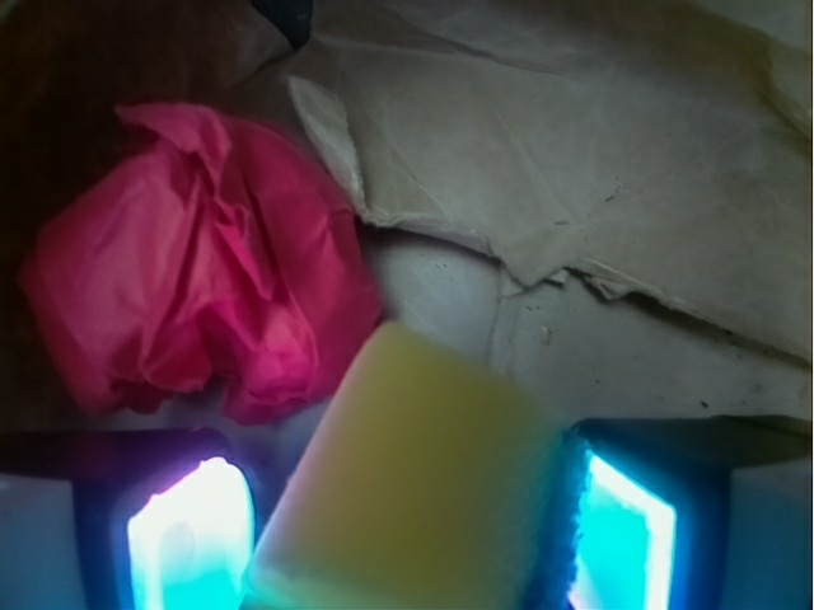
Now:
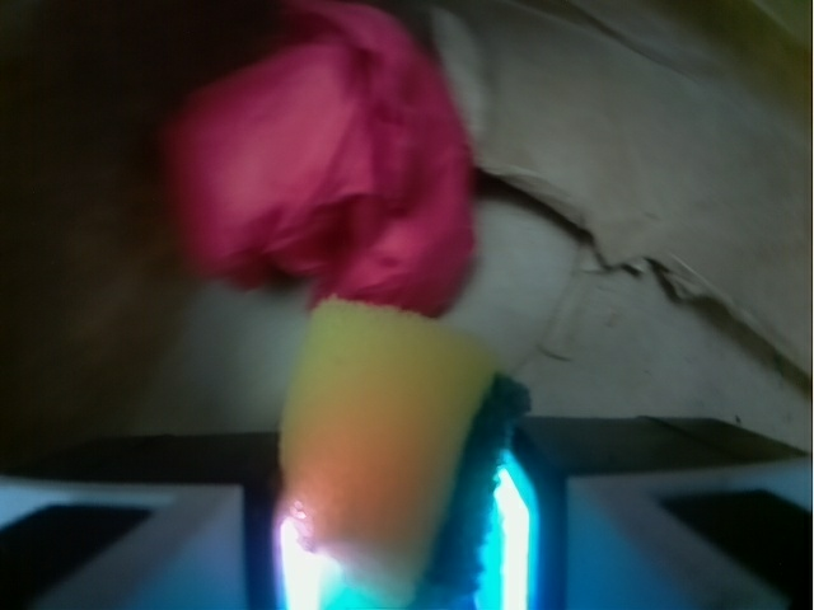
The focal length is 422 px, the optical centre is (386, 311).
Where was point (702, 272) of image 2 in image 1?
[625, 268]
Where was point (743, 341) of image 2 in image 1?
[687, 324]
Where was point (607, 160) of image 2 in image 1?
[502, 180]
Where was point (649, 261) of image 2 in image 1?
[568, 270]
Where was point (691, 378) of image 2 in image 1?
[643, 375]
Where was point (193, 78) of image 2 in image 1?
[54, 204]
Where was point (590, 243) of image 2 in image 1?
[504, 268]
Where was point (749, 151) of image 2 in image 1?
[644, 133]
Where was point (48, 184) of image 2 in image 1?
out of view
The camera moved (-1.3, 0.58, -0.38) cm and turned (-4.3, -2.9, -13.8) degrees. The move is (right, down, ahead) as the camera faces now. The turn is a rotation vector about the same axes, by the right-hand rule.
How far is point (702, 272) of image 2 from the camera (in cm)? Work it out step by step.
In image 1: (625, 268)
Lens distortion: too large to triangulate
Depth by eye ≈ 8.8 cm
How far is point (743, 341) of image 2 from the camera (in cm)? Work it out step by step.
In image 1: (687, 324)
Lens distortion: too large to triangulate
Depth by eye ≈ 9.1 cm
